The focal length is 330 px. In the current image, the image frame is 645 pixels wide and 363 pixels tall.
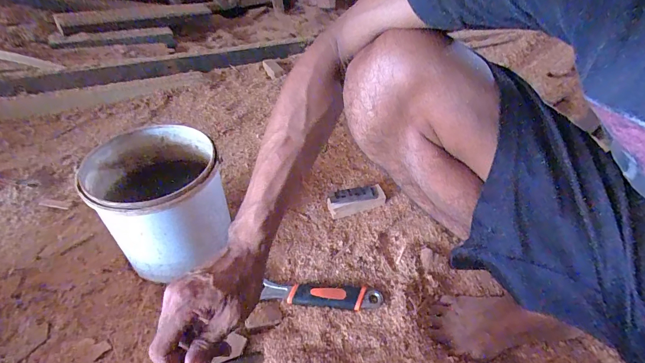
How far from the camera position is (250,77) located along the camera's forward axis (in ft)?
3.600

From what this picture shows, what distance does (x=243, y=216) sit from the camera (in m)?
0.346

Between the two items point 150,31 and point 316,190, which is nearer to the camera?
point 316,190

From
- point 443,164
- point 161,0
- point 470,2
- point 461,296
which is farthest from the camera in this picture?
point 161,0

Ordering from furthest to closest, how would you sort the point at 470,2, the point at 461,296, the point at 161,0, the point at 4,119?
the point at 161,0 > the point at 4,119 > the point at 461,296 > the point at 470,2

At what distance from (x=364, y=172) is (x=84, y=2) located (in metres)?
1.805

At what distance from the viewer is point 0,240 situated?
0.570m

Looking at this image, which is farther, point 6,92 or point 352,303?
point 6,92

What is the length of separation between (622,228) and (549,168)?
4.22 inches

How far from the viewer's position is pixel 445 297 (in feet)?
1.689

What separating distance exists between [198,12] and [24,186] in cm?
119.8

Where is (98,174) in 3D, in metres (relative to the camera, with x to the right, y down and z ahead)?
(-0.323, -0.010, 0.473)

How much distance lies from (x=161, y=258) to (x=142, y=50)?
987 millimetres

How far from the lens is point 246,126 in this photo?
87.8cm

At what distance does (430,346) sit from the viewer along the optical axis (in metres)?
0.442

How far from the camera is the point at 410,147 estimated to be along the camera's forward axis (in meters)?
0.299

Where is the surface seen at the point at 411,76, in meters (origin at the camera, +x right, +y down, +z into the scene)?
(0.072, -0.085, 0.265)

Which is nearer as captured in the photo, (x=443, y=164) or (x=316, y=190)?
(x=443, y=164)

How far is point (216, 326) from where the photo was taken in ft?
0.947

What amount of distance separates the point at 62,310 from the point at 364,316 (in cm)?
44.0

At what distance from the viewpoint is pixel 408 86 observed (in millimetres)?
269

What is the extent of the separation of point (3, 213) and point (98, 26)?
1389 millimetres

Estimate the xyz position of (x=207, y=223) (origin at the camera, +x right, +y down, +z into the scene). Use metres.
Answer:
(-0.169, 0.062, 0.484)
